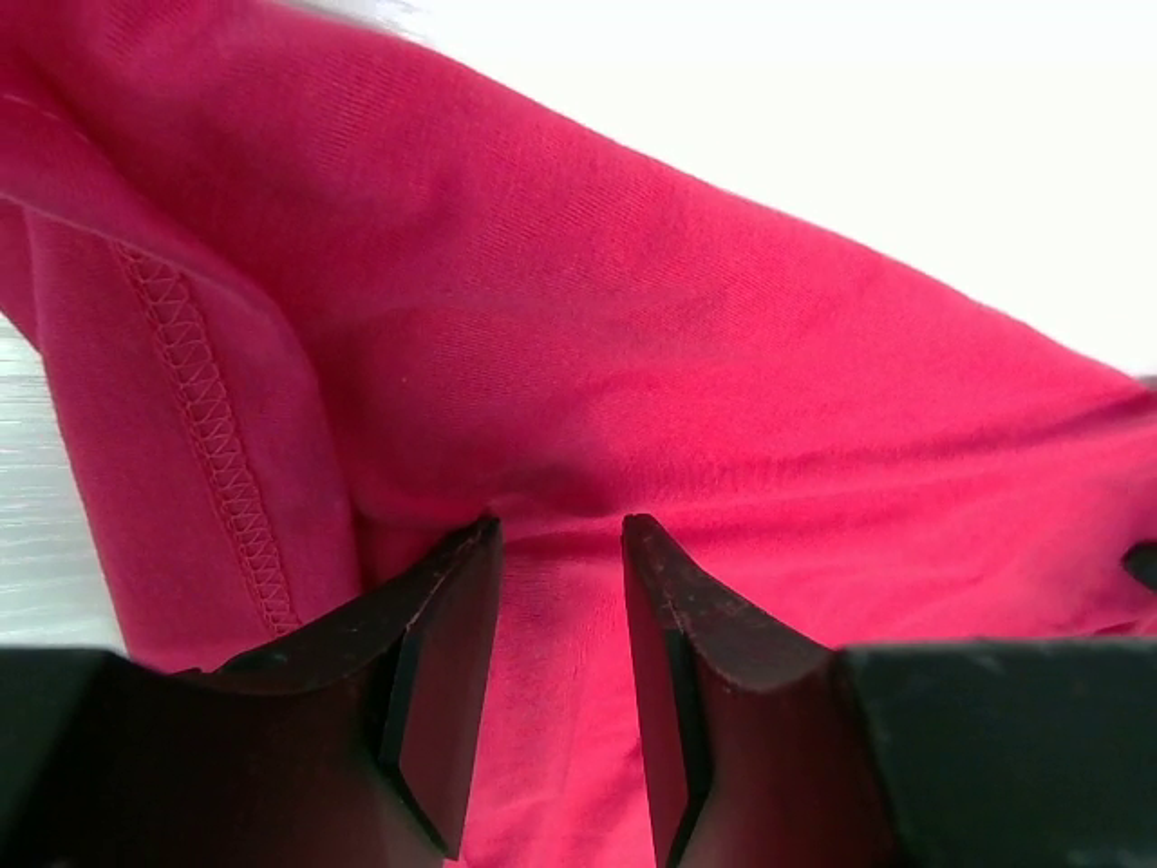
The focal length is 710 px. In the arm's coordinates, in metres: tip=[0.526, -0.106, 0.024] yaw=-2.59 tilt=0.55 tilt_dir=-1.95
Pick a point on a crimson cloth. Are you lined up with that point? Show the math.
Crimson cloth: at (724, 362)
Going straight down, the gripper lands at: (555, 520)
Gap right in the picture ≈ 0.038 m
Gap up in the picture ≈ 0.029 m
Picture right, in the arm's axes = (cos(yaw), sin(yaw)) = (cos(-2.59), sin(-2.59)) = (-0.852, -0.524)
Picture up, in the arm's axes = (-sin(yaw), cos(yaw)) = (0.524, -0.852)
Move = gap right × picture right + gap up × picture up = 0.038 × (-0.852, -0.524) + 0.029 × (0.524, -0.852) = (-0.017, -0.045) m
Goal = tip + move = (0.526, -0.106) + (-0.017, -0.045) = (0.509, -0.151) m
Length of the move = √((-0.017)² + (-0.045)²) = 0.048 m
Lined up (within 0.02 m)? 0.048 ≥ 0.02, so no
